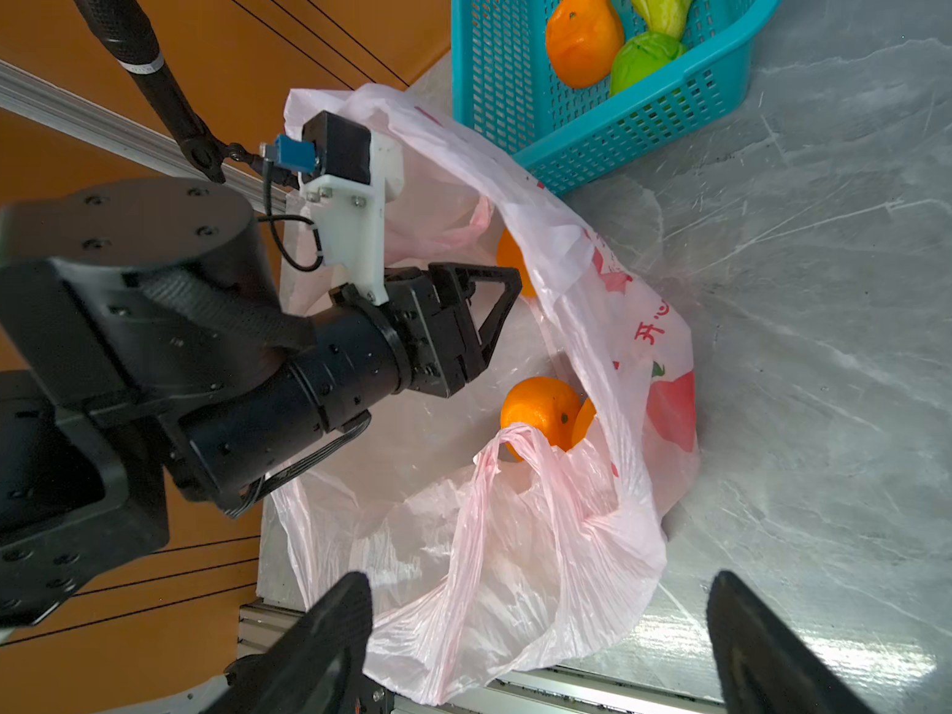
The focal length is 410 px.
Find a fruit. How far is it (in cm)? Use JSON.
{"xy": [651, 49], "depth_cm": 31.8}
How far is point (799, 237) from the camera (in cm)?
29.8
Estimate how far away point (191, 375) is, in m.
0.146
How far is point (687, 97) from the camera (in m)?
0.296
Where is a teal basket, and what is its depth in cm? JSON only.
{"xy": [570, 134], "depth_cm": 29.8}
